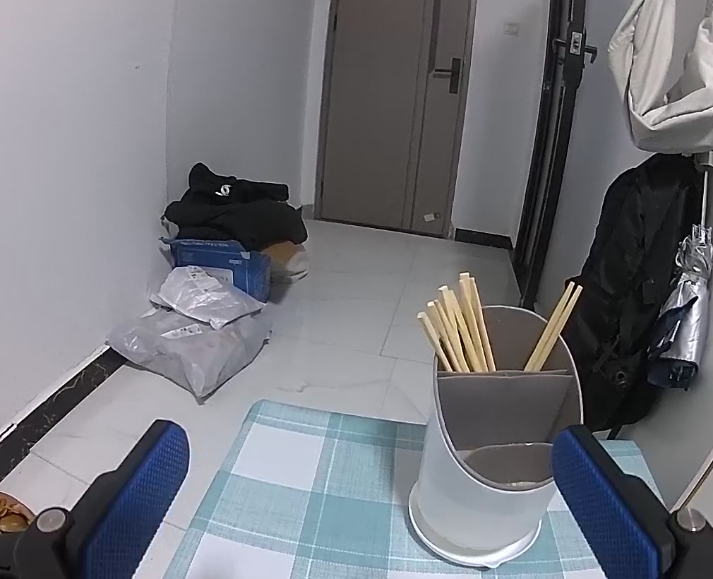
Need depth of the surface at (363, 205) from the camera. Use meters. 2.74 meters.
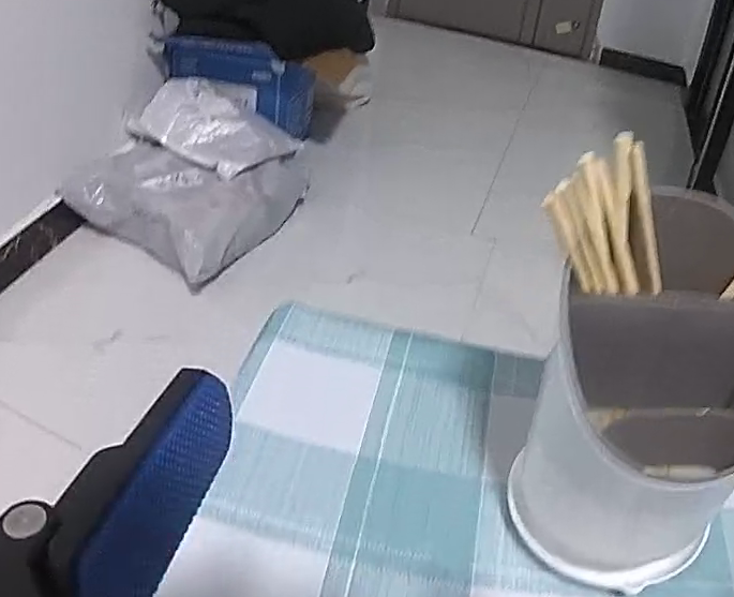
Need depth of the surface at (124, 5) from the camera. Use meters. 1.17 meters.
